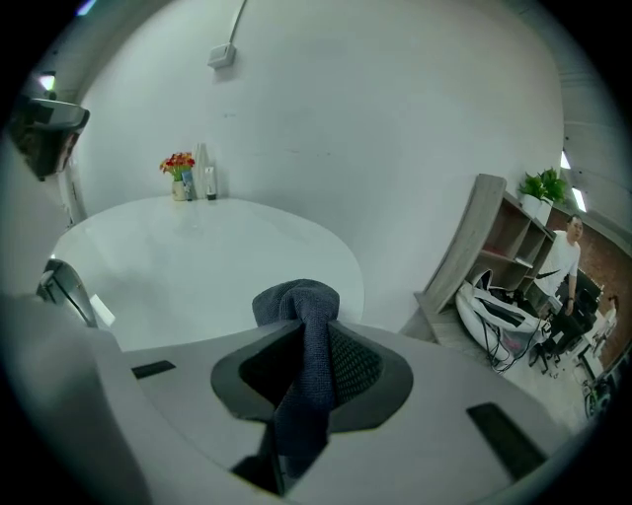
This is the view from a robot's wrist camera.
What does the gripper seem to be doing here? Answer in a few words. holding a cloth
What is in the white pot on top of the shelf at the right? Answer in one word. plant
Find the distance between the surface at column 439, row 196 and the camera. 45 cm
From the camera's point of view, is the tabletop at column 197, row 257 more than 11 cm away? yes
What's the distance from my viewpoint to the cloth at column 297, row 302? 11 cm
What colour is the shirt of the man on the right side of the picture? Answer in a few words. white
